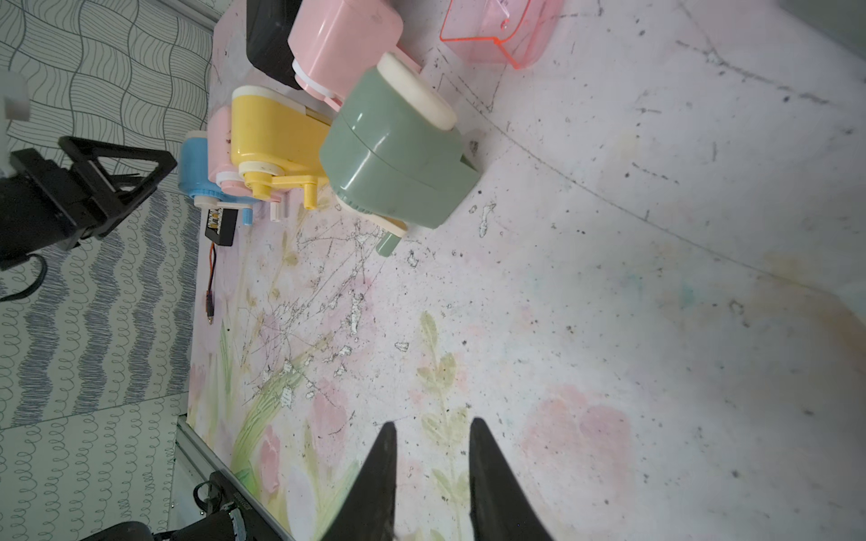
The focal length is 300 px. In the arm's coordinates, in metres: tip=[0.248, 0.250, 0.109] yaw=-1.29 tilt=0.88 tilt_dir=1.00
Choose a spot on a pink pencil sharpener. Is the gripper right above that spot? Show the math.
Pink pencil sharpener: at (342, 42)
Spot straight below the gripper: (538, 384)
Error right in the image ≈ -0.091 m
Error up in the image ≈ 0.198 m
Image right, in the arm's axes = (cos(yaw), sin(yaw)) = (cos(-1.29), sin(-1.29)) = (0.277, -0.961)
Image up, in the arm's axes = (-sin(yaw), cos(yaw)) = (0.961, 0.277)
Move = error right × image right + error up × image up = -0.091 × (0.277, -0.961) + 0.198 × (0.961, 0.277) = (0.165, 0.142) m
Target = tip + move = (0.248, 0.250) + (0.165, 0.142) = (0.413, 0.392) m
Distance to move = √(0.165² + 0.142²) = 0.218 m
Lined up (within 0.02 m)? 0.218 ≥ 0.02, so no
